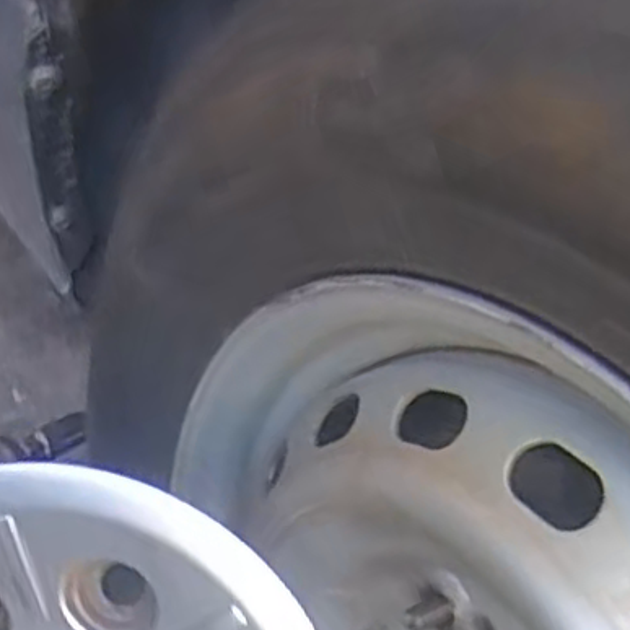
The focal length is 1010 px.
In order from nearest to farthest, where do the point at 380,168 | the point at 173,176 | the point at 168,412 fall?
the point at 380,168
the point at 173,176
the point at 168,412

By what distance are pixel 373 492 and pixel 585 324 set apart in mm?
130

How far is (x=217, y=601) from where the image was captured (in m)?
0.409

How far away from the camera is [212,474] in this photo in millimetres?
550

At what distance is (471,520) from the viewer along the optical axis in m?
0.359

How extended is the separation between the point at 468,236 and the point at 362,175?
4.9 cm

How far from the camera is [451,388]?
397 millimetres

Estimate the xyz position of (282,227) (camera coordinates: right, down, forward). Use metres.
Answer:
(-0.014, -0.034, 0.409)

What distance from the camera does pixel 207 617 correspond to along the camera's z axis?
1.350ft

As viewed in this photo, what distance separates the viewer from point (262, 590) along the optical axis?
41.0 cm

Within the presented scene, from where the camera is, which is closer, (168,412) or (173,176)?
(173,176)

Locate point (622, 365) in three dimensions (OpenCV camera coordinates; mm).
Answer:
(88, 15, 296)

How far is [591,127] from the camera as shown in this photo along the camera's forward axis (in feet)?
0.894

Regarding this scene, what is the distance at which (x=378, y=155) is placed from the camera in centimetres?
34.3

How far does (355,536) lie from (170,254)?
0.159 metres

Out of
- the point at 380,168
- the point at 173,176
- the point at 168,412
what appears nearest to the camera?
the point at 380,168

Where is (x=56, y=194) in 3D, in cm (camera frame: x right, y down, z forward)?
(-16.7, -7.6, 65.5)

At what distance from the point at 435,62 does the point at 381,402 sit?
0.515 feet

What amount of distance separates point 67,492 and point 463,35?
231 mm

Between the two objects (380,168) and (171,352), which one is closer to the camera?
(380,168)

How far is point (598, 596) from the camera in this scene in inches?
12.78

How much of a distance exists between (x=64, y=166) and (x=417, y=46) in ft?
1.197

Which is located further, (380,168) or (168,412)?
(168,412)
